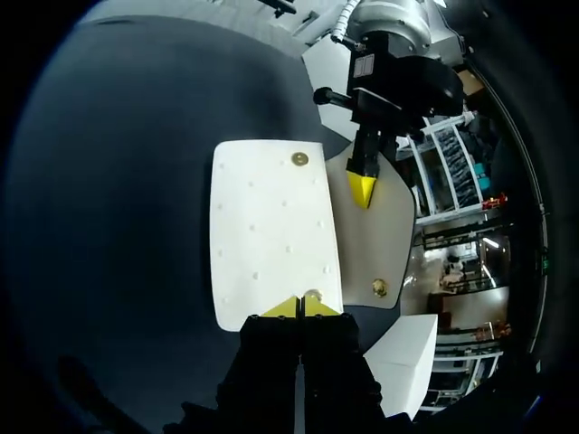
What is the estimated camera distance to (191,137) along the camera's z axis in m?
0.208

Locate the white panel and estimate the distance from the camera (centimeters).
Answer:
[266,234], 18.9 centimeters

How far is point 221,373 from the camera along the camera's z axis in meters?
0.168

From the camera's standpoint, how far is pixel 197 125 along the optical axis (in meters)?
0.216

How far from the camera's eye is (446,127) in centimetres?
175.5

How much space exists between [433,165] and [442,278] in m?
2.529

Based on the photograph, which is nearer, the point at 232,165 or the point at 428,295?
the point at 232,165

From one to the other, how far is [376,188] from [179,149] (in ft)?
0.781

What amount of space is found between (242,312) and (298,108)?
0.419 m

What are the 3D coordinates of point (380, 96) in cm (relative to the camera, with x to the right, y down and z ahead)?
(7.2, -11.4, 13.2)

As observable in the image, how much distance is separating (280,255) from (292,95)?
0.390 meters

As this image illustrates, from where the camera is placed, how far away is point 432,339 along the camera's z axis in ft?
1.234

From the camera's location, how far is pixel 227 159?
199 mm

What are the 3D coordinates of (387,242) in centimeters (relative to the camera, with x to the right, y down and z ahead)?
(8.4, 1.8, 16.9)

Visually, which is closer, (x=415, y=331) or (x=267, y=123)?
(x=267, y=123)

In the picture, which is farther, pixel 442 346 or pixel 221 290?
pixel 442 346

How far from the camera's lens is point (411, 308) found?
9.734 feet

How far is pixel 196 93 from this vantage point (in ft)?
0.711
